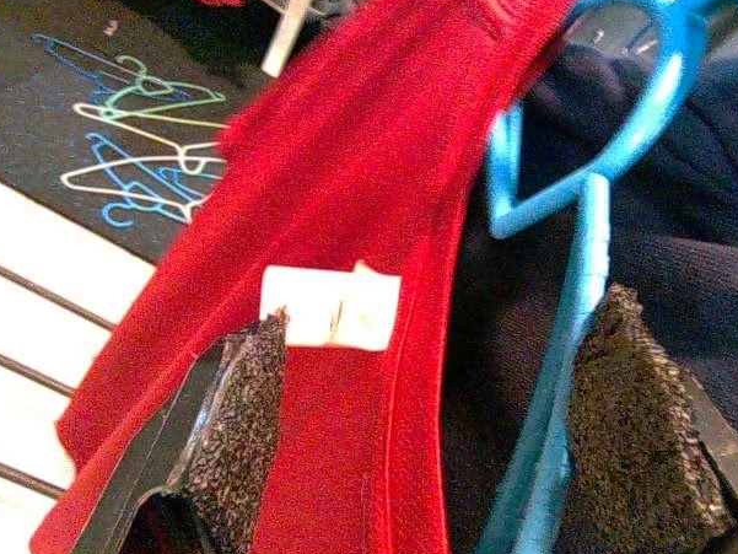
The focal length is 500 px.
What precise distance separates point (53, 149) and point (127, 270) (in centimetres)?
28.4

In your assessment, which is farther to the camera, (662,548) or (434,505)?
(434,505)

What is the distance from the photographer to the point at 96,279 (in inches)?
33.62

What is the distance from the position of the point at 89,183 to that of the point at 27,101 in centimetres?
21.4

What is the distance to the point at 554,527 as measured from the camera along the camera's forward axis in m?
0.084

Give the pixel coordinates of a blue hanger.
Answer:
[587,234]

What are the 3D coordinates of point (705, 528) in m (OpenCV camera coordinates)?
(0.043, 0.032, 0.063)

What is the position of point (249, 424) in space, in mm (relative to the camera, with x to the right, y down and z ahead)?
(-20, 25, 84)

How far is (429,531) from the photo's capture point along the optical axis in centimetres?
11.5

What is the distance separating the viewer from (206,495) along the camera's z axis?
0.069 metres

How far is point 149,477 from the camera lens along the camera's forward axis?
0.219 ft

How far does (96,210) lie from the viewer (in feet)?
3.008

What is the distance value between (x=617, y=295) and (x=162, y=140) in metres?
1.143

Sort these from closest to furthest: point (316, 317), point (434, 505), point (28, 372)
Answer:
point (434, 505) < point (316, 317) < point (28, 372)

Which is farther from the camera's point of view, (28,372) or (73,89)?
(73,89)

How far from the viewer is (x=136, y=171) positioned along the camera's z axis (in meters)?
1.003

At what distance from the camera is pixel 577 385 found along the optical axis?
3.61 inches

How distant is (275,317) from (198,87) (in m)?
1.282
